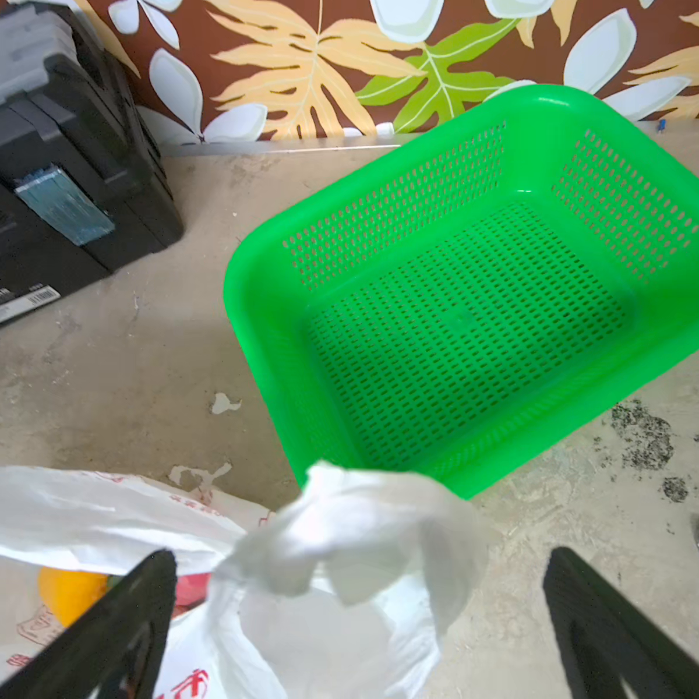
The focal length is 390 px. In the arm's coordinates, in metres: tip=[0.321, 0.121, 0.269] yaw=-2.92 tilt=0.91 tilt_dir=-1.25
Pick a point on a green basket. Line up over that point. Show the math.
Green basket: at (482, 287)
Where the gripper would land: (399, 555)
Gap right in the picture ≈ 0.094 m
Gap up in the picture ≈ 0.232 m
Picture right, in the arm's axes = (cos(yaw), sin(yaw)) = (cos(-2.92), sin(-2.92)) = (-0.976, -0.220)
Picture up, in the arm's axes = (-sin(yaw), cos(yaw)) = (0.220, -0.976)
Move = gap right × picture right + gap up × picture up = 0.094 × (-0.976, -0.220) + 0.232 × (0.220, -0.976) = (-0.041, -0.247) m
New position = tip + move = (0.321, 0.121) + (-0.041, -0.247) = (0.280, -0.126) m
Distance to move = √((-0.041)² + (-0.247)²) = 0.250 m
Lined up already (within 0.02 m)? 0.250 ≥ 0.02, so no
